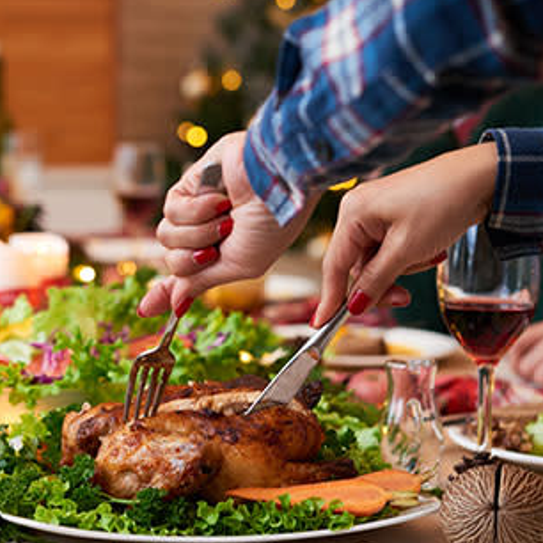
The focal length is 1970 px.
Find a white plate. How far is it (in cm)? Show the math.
Pixel: (265, 538)
Edge pixels: (2, 517), (439, 506)
Size in pixels = √((439 - 2)² + (517 - 506)²) = 437 px
Physical size ≈ 33.2 cm
Distance = focal length · physical size / size in pixels = 1970 · 33.2 / 437 = 149.7 cm
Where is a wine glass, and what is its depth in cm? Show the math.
Pixel: (487, 309)
Edge pixels: (483, 226), (487, 451)
Size in pixels = √((487 - 483)² + (451 - 226)²) = 225 px
Physical size ≈ 19.3 cm
Distance = focal length · physical size / size in pixels = 1970 · 19.3 / 225 = 169.0 cm
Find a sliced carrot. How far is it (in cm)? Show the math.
Pixel: (325, 490)
Edge pixels: (228, 492), (389, 497)
Size in pixels = √((389 - 228)² + (497 - 492)²) = 161 px
Physical size ≈ 12.1 cm
Distance = focal length · physical size / size in pixels = 1970 · 12.1 / 161 = 148.1 cm
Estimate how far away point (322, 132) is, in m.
1.34
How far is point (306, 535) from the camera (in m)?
1.43
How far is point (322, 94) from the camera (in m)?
1.32
